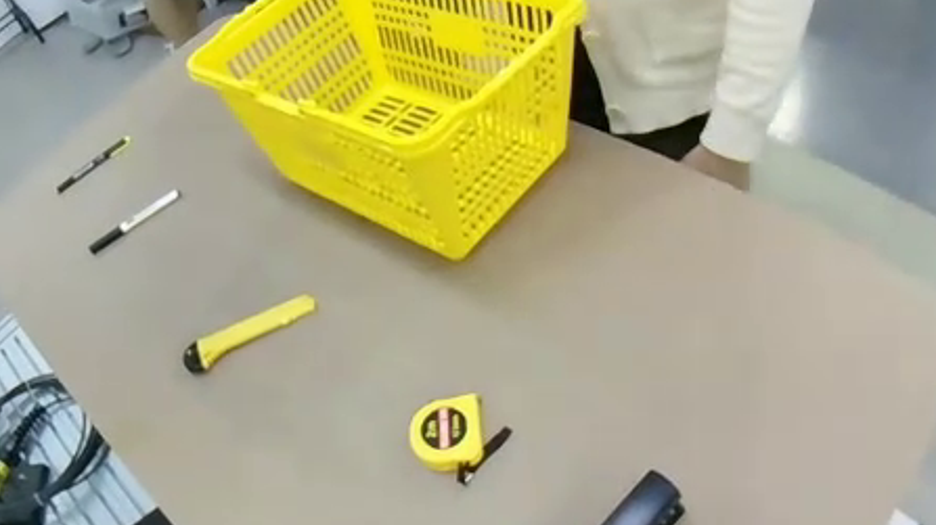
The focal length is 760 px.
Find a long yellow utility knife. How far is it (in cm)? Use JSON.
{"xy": [199, 356], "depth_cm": 74.6}
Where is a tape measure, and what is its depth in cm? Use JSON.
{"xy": [451, 442], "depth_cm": 60.4}
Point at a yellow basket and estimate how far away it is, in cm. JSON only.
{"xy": [398, 80], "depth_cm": 90.9}
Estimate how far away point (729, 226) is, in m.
0.660
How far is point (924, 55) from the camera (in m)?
1.896
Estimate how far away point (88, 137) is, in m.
1.110
